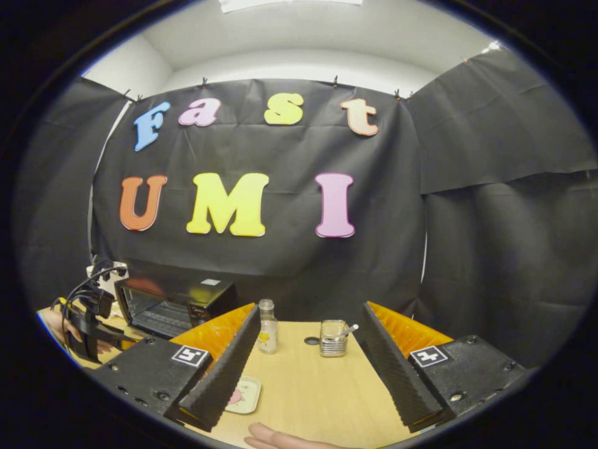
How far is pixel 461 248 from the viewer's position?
1.916 feet

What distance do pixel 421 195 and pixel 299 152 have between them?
627 millimetres

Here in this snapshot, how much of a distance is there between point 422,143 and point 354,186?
51.0 centimetres

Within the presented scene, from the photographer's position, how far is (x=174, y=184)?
31.28 inches

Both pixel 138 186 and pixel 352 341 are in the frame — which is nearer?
pixel 352 341

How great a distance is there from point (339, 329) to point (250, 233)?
532 mm

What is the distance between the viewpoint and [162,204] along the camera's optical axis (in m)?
0.780

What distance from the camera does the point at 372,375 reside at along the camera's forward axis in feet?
1.077

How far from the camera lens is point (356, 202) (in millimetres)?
826

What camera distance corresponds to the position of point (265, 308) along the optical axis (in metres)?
0.464

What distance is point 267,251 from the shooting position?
31.34 inches

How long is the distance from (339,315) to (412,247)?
1.571 feet

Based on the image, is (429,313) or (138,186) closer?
(429,313)

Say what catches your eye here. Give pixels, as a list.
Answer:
- white wall [295, 65]
- ceiling light [289, 4]

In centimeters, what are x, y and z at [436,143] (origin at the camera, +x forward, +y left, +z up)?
(72.9, -65.8, 44.9)

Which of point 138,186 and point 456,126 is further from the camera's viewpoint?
point 138,186

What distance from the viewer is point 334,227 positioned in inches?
32.05

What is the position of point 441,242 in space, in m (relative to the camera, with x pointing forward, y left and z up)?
(0.694, -0.603, -0.086)
